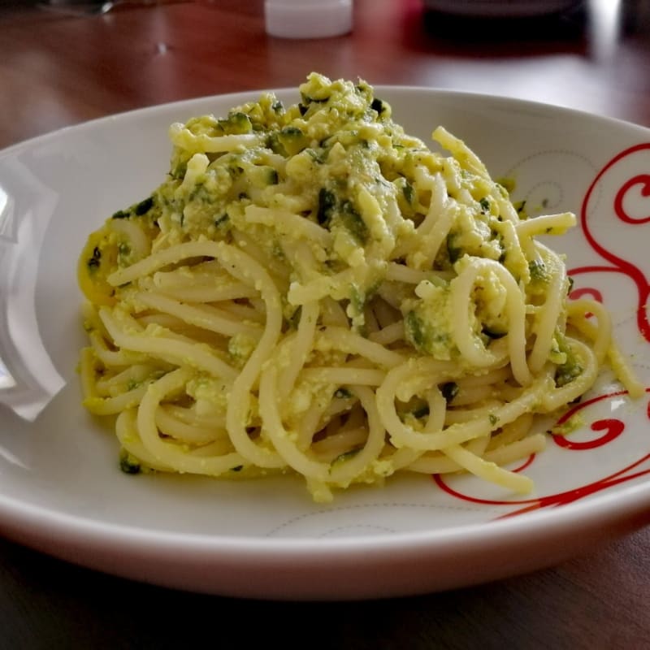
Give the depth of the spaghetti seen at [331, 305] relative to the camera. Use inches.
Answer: Estimated at 11.3 in.
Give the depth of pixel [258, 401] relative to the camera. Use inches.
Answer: Estimated at 11.1 in.
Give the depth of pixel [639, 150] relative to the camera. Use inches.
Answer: Estimated at 13.3 in.
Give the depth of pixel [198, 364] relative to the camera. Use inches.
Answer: Estimated at 11.4 in.
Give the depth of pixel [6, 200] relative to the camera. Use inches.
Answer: Estimated at 13.5 in.
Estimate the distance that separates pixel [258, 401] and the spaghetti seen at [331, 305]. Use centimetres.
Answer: I'd say 2.8 cm.
